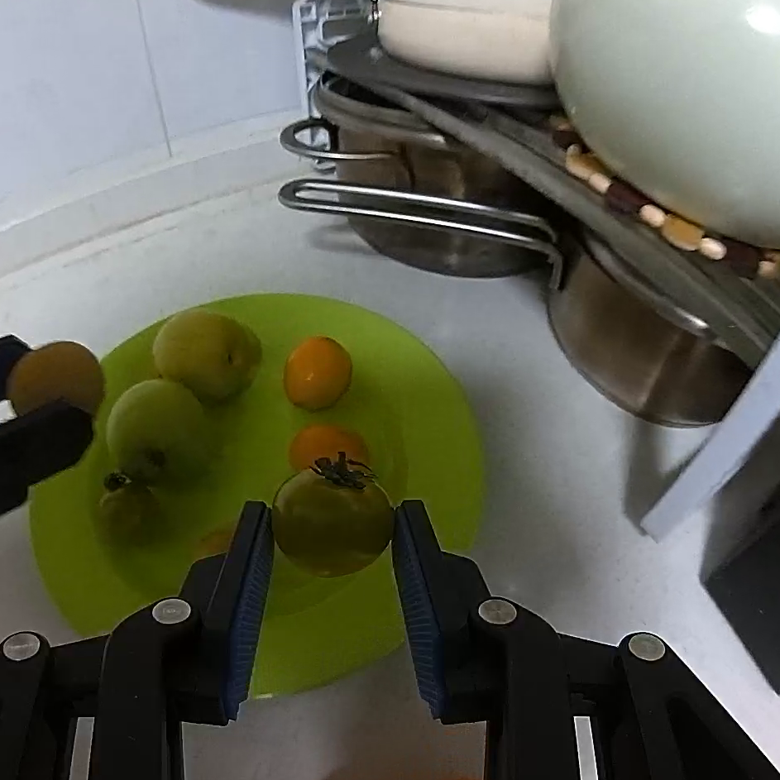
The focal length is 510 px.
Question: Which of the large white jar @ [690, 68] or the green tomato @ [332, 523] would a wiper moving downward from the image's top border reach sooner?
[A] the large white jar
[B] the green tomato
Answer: A

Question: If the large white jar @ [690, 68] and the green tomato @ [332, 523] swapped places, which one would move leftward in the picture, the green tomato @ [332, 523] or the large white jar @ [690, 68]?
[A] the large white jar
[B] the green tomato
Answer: A

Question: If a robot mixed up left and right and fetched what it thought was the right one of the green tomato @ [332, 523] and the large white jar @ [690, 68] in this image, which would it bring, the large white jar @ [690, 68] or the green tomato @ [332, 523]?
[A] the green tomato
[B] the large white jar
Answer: A

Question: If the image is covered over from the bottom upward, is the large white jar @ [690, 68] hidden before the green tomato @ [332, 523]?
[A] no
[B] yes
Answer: A

